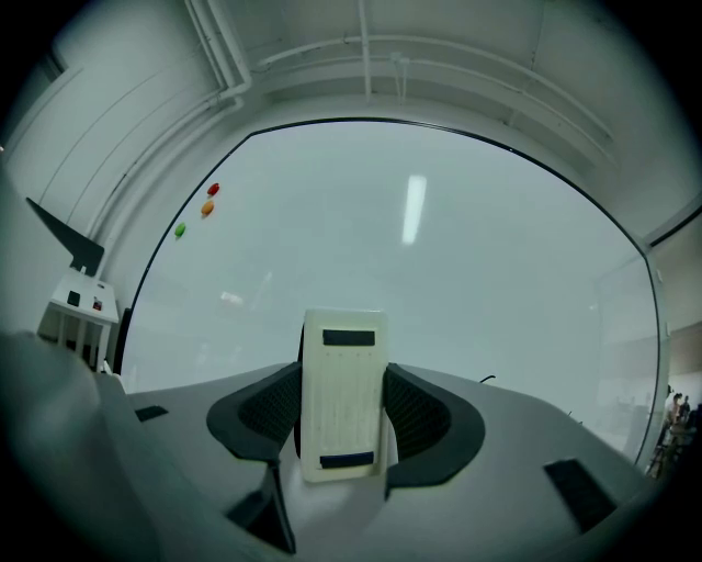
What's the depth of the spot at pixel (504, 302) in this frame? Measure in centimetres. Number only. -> 11.0
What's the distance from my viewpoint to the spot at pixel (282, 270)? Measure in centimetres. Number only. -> 15.4
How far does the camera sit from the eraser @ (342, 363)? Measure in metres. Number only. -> 0.099
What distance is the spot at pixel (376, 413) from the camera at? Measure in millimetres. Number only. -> 95
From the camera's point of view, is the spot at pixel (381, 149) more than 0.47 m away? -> No.
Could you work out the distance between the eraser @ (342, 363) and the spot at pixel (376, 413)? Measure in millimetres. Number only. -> 44
